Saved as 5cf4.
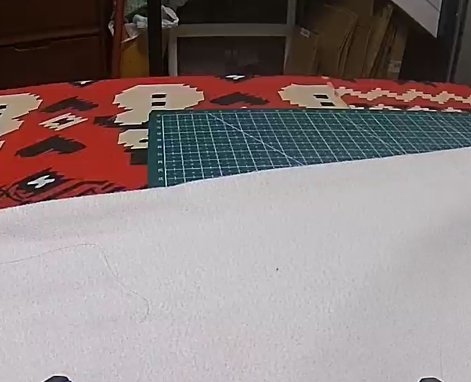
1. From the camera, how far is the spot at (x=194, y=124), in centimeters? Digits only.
33.9
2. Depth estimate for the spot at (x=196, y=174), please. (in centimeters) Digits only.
27.8
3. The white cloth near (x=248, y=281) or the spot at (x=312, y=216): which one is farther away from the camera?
spot at (x=312, y=216)
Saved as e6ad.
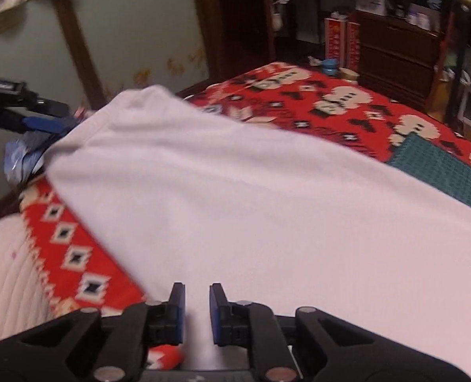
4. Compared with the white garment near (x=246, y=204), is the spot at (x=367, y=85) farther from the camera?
Yes.
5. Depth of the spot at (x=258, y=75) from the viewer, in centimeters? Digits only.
53.8
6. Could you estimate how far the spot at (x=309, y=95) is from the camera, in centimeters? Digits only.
46.1
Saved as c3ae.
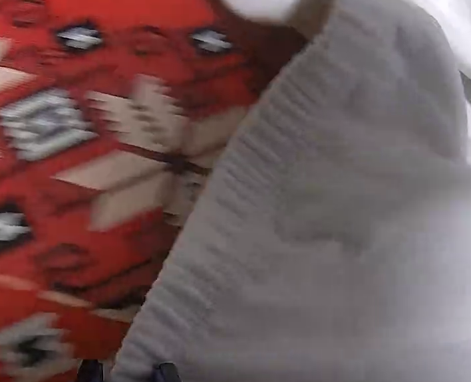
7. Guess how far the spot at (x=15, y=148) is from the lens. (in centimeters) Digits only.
21.4
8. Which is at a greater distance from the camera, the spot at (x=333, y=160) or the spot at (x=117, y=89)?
spot at (x=117, y=89)
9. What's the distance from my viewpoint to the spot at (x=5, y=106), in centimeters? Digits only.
22.0
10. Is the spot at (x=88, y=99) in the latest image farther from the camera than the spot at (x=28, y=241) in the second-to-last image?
No.
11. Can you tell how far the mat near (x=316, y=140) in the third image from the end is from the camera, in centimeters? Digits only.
32.4
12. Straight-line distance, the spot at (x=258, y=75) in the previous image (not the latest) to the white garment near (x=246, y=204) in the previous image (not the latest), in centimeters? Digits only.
36.1
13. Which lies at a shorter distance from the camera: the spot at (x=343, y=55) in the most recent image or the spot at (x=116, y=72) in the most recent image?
spot at (x=343, y=55) in the most recent image
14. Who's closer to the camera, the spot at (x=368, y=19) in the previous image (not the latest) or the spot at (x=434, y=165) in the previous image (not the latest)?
spot at (x=434, y=165) in the previous image (not the latest)
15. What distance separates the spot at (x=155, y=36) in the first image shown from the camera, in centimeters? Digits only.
147.7
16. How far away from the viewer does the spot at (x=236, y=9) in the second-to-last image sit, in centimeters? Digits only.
228.4
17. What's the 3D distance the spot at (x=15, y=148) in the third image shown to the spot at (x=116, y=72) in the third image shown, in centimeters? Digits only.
6.4
